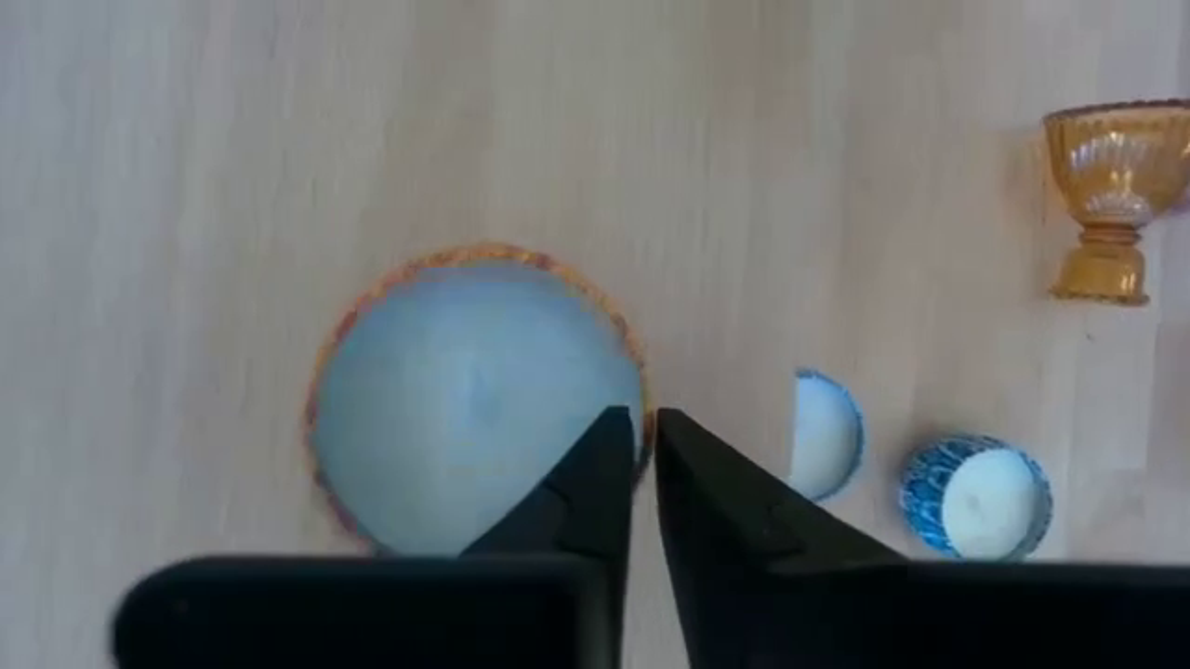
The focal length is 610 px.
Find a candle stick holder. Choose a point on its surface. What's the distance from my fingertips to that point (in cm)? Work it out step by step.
Where the fingertips would meet: at (651, 435), depth: about 10.9 cm
Candle stick holder: at (1118, 142), depth: about 27.1 cm
Forward = object depth - fingertip depth = 27.1 - 10.9 = 16.2 cm
Right of the fingertips: about 22.8 cm
Down from the fingertips: about -10.5 cm
Straight-line distance = sqrt(forward^2 + right^2 + down^2) = sqrt(16.2^2 + 22.8^2 + (-10.5)^2) = 29.9 cm
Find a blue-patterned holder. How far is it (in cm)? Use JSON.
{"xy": [936, 463], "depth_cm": 28.5}
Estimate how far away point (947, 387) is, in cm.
31.2
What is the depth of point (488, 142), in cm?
13.6
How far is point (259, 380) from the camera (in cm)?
13.0
